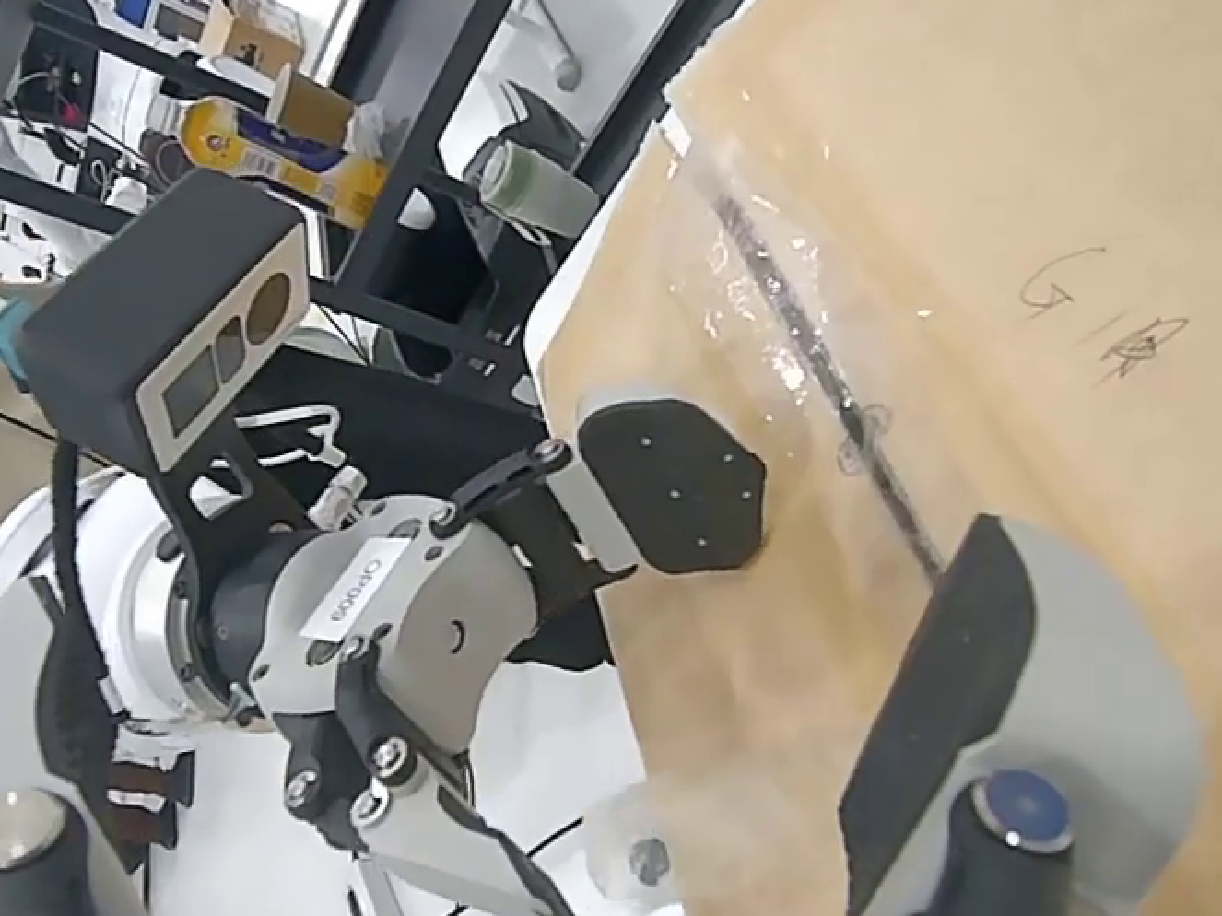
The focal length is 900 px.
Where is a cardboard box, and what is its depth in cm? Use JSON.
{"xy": [257, 32], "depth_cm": 148.6}
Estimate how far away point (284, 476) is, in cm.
30.6
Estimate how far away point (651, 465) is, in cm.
22.8
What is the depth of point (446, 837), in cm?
17.4
